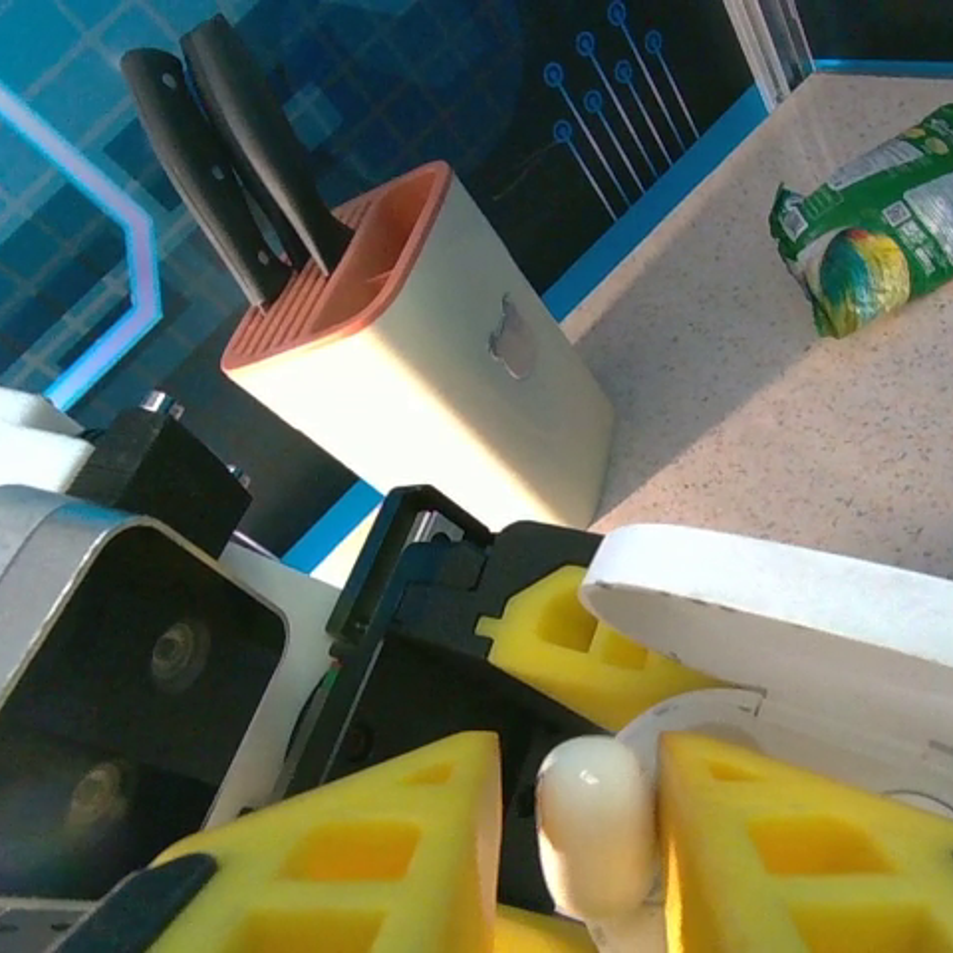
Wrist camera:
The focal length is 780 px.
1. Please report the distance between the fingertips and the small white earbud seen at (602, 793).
0.8 cm
